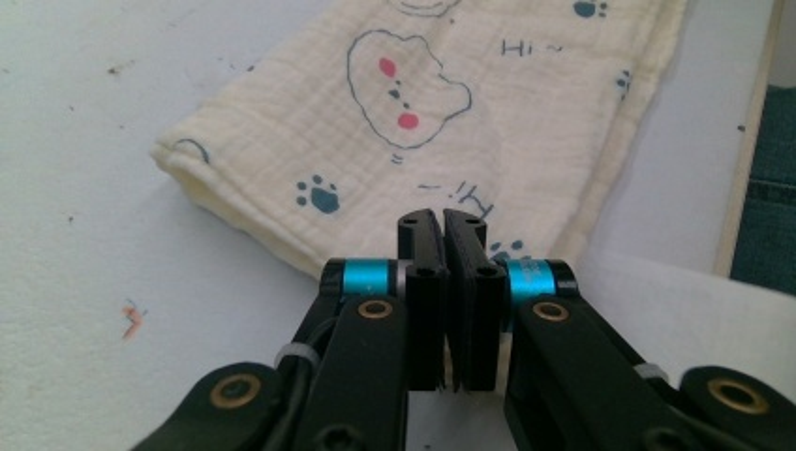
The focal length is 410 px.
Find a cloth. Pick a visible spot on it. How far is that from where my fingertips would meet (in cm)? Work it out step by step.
Where the fingertips would meet: at (433, 252), depth ≈ 11.4 cm
Cloth: at (451, 104), depth ≈ 16.7 cm
Ahead = object depth - fingertip depth = 16.7 - 11.4 = 5.3 cm
Right of the fingertips ≈ 1.2 cm
Down from the fingertips ≈ -5.7 cm
Total distance = sqrt(ahead^2 + right^2 + down^2) = sqrt(5.3^2 + 1.2^2 + (-5.7)^2) = 7.9 cm
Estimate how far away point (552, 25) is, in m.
0.188
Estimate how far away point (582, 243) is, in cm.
13.3
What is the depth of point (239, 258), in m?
0.136
